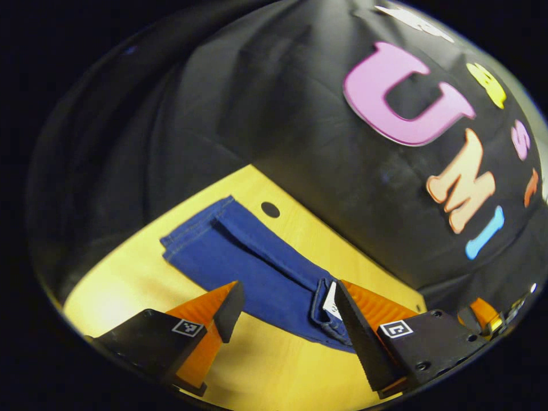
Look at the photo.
Question: Seen from the camera, which is farther off, pixel x=307, y=104 or pixel x=390, y=205?
Answer: pixel x=390, y=205

Question: How far is the black cloth wall near x=327, y=188 from me, looking through this camera?
Answer: 0.499 m

Question: Verify: pixel x=284, y=125 has smaller depth from the camera than pixel x=330, y=103. (yes/no)
Answer: no

Question: what is distance of pixel x=261, y=302 to the camera
Answer: 0.241 m

Question: which one closer to camera, pixel x=325, y=76 or pixel x=290, y=93?
Answer: pixel x=325, y=76

